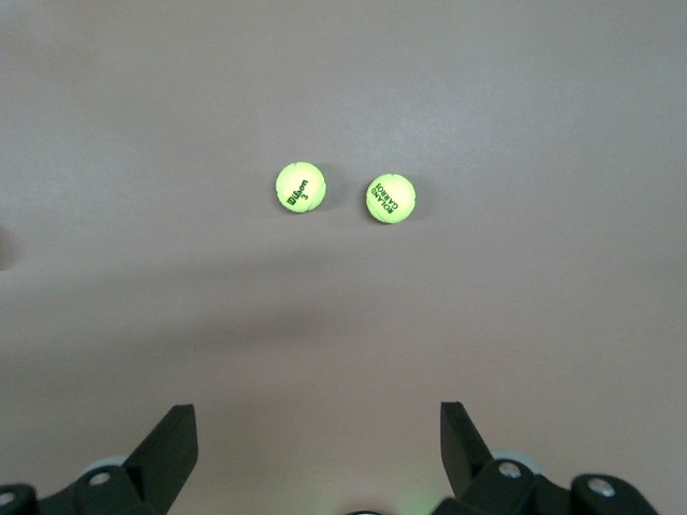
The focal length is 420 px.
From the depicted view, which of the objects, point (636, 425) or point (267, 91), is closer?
point (267, 91)

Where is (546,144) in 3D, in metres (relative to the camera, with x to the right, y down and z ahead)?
(0.293, -0.168, 0.602)

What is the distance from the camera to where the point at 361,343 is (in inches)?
25.71

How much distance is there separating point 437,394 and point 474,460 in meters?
0.588

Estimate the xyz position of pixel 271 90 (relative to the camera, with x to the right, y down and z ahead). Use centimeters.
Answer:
(-10.6, -24.0, 58.8)

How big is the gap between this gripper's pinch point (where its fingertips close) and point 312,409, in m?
0.542

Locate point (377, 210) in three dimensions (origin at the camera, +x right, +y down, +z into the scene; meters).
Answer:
(0.043, -0.066, 0.565)

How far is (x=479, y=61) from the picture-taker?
0.582 metres

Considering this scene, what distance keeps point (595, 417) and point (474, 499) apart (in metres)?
0.727

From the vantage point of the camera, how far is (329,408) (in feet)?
2.204

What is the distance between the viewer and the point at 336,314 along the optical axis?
645 mm

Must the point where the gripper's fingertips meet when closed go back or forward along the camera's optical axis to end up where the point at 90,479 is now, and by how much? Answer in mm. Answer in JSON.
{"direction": "back", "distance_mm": 62}

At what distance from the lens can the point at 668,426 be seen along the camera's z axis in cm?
68.0

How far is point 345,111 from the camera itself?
0.593 meters

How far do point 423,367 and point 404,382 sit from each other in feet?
0.130

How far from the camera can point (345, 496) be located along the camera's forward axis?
700mm

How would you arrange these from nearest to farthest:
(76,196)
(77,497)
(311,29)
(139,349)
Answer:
(77,497), (311,29), (76,196), (139,349)

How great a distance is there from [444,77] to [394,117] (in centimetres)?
8.9

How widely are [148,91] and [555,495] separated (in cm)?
66.0

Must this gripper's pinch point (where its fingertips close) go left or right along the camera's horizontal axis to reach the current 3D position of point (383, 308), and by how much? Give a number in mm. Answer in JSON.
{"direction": "right", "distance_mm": 69}

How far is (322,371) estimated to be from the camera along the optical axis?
661 mm

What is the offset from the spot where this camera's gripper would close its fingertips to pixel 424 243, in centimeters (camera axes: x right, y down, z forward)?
(12.9, -8.4, 46.3)

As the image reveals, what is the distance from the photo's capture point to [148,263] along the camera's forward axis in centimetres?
62.9

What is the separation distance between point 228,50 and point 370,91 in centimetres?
20.8

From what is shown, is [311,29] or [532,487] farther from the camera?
[311,29]

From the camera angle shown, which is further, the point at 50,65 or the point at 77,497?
the point at 50,65

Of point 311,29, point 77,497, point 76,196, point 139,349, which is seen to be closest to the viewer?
point 77,497
